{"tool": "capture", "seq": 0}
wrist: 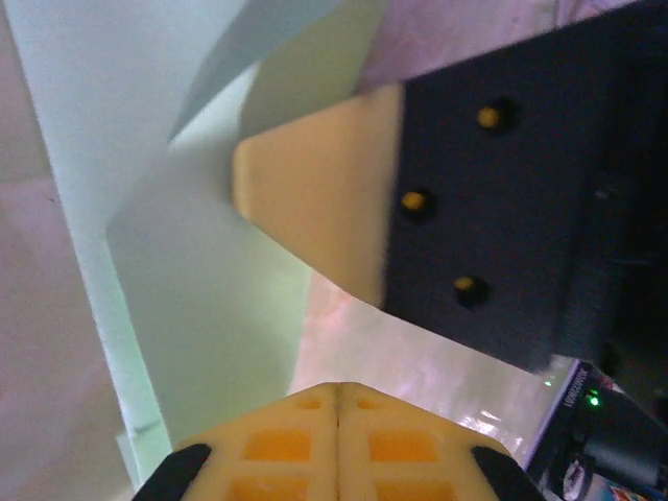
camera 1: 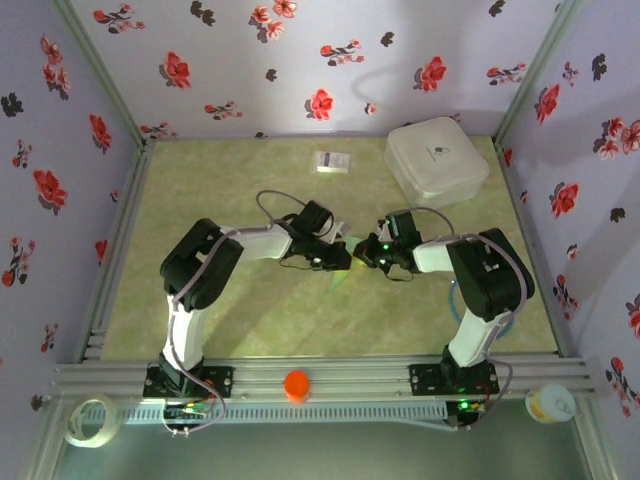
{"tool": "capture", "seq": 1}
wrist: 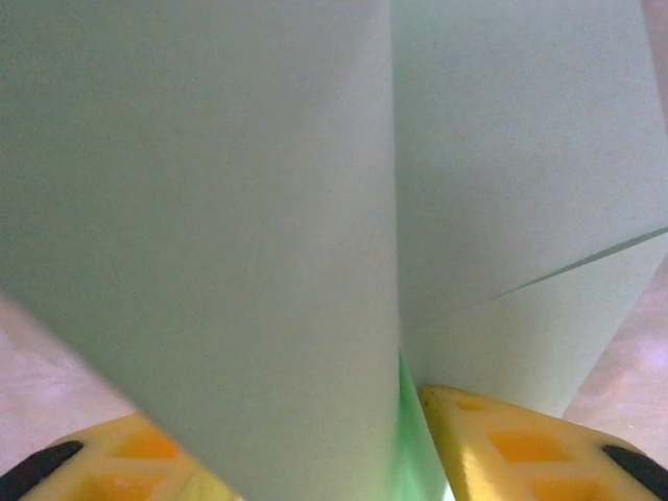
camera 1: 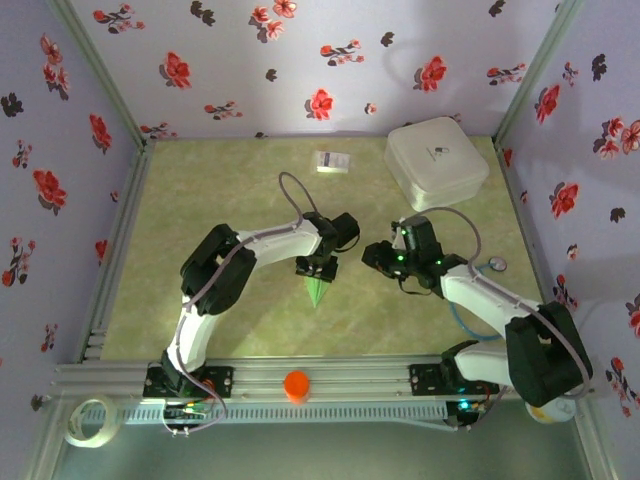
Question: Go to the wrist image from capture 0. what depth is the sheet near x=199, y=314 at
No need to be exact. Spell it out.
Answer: Four inches.

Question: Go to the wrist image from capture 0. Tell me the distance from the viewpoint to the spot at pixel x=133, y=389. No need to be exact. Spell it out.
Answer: Three inches.

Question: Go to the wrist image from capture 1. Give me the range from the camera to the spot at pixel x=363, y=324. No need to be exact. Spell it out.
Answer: Three inches.

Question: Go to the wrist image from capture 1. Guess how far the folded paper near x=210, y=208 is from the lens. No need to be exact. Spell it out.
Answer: Three inches.

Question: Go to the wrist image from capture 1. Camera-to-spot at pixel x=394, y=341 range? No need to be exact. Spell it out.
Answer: Three inches.

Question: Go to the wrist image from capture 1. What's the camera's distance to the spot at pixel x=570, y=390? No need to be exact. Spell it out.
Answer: Three inches.

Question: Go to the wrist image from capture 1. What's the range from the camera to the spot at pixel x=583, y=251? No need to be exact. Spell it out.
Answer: Three inches.

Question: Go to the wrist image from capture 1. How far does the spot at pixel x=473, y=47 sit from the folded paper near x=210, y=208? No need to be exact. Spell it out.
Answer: Two inches.

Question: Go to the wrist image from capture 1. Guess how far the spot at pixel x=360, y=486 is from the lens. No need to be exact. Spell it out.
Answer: Three inches.

